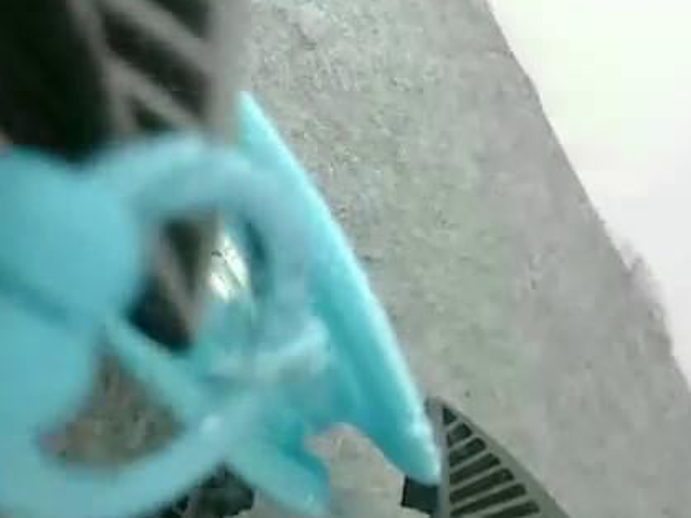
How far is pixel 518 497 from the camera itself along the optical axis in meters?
0.10

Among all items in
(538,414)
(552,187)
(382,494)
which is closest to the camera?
(382,494)

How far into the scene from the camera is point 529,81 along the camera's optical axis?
469 millimetres

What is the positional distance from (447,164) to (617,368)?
13.7 cm

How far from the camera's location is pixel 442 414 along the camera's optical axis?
4.93 inches

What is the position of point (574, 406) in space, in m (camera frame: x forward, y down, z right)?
(0.360, 0.070, 0.109)

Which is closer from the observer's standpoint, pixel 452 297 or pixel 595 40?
pixel 452 297

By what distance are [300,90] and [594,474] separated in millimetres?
224

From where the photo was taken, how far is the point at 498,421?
1.075 feet

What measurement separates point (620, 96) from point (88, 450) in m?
0.36

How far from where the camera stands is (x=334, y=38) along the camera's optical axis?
379 mm

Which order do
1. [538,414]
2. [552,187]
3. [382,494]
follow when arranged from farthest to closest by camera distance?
1. [552,187]
2. [538,414]
3. [382,494]

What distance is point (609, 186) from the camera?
450mm

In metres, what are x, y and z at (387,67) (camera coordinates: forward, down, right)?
(0.393, -0.100, 0.022)

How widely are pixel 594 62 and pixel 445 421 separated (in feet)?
1.25

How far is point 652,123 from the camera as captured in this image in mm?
435

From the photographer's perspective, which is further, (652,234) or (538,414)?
(652,234)

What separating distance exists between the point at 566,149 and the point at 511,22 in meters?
0.09

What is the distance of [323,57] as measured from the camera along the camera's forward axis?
1.207 ft

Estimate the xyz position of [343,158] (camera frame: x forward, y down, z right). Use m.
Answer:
(0.345, -0.047, -0.001)

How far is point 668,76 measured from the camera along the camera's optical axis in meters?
0.43

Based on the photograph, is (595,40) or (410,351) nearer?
(410,351)

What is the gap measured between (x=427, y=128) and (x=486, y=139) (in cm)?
4.4
